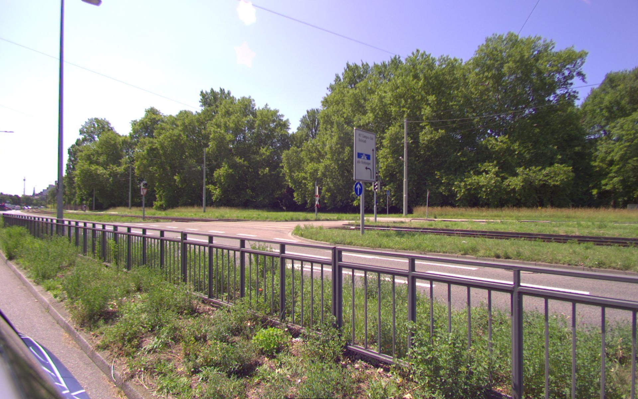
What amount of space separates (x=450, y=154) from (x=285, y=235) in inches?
1235

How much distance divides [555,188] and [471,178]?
8813 mm

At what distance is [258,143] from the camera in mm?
68656

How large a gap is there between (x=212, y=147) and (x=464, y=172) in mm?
46679

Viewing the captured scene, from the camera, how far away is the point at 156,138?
7268cm

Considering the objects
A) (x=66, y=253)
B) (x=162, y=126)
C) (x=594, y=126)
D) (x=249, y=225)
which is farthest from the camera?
(x=162, y=126)

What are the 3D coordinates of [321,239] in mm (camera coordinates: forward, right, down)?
(14251, 299, 1705)

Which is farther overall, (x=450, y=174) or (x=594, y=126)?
(x=594, y=126)

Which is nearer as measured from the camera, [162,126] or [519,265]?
[519,265]

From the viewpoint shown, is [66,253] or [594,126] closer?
[66,253]

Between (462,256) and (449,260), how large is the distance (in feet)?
1.61

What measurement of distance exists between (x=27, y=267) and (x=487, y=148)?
4566cm

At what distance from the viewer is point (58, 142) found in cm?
1130

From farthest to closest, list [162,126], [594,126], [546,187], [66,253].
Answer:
[162,126], [594,126], [546,187], [66,253]

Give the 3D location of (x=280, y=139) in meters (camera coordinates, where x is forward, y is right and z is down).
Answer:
(73.05, -7.29, -12.54)

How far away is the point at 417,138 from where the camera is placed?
4265 cm

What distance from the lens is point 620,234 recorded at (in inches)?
583

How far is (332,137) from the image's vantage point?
54600 mm

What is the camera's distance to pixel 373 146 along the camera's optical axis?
1450cm

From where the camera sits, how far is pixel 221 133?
211ft

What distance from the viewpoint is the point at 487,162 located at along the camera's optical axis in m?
39.4

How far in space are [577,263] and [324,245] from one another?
814cm

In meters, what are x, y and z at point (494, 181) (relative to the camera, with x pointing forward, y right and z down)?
(37.06, 20.24, -1.80)
